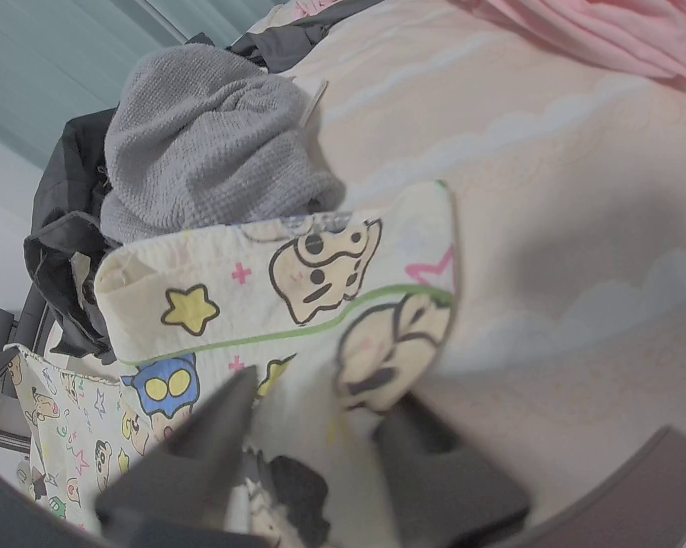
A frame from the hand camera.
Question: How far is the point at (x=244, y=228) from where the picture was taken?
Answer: 10.6 cm.

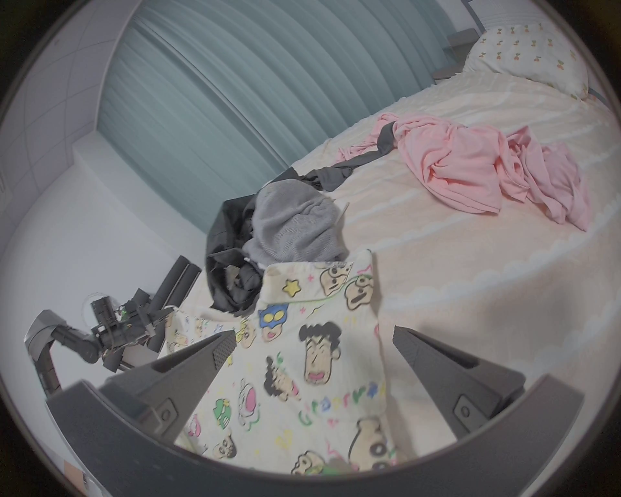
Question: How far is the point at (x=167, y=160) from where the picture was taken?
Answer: 136.0 cm.

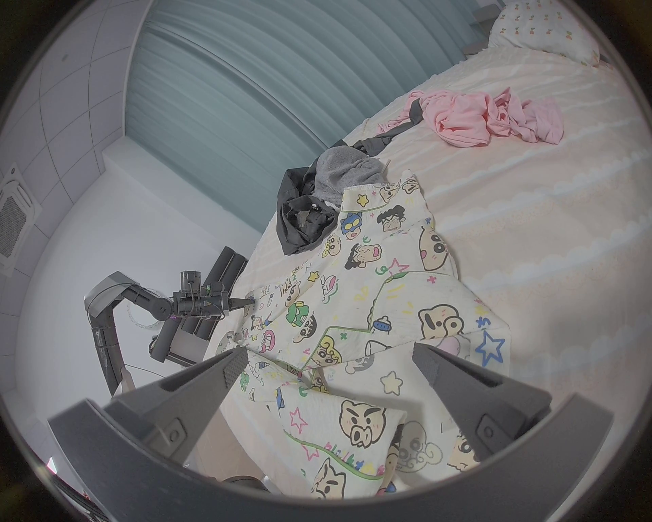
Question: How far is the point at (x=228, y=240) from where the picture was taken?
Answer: 221.9 cm.

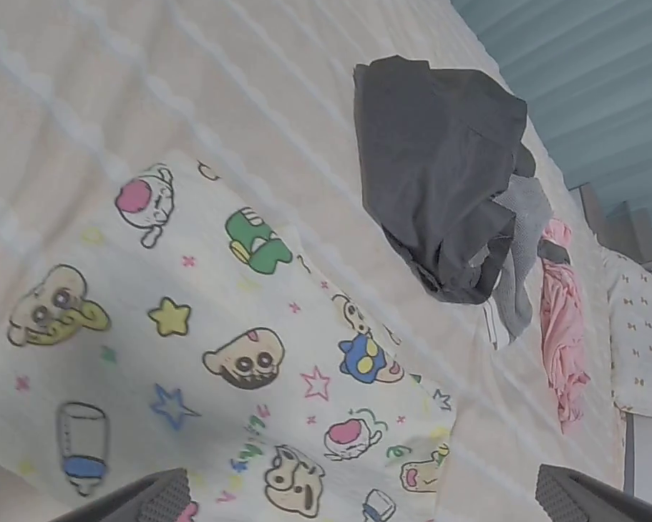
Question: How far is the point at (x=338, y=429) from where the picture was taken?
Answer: 25.3 cm.

